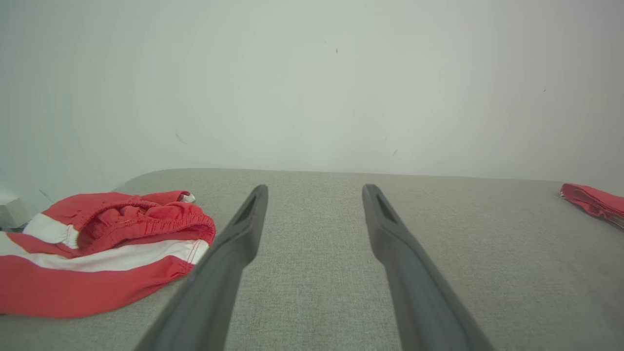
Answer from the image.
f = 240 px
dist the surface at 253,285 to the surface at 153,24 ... 0.615 m
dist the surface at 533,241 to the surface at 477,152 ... 0.416 m
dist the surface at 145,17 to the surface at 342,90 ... 0.474 m
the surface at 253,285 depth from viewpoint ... 0.238 m
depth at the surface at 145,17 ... 0.504 m
